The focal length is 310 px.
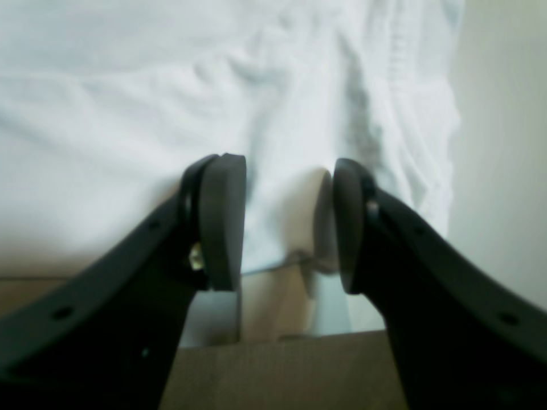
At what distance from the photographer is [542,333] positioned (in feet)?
0.157

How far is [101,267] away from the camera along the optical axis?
69 millimetres

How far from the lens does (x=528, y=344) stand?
0.151ft

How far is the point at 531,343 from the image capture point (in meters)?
0.046

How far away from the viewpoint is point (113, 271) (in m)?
0.068

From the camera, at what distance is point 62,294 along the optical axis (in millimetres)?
62

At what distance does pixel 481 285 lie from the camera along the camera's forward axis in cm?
5.9
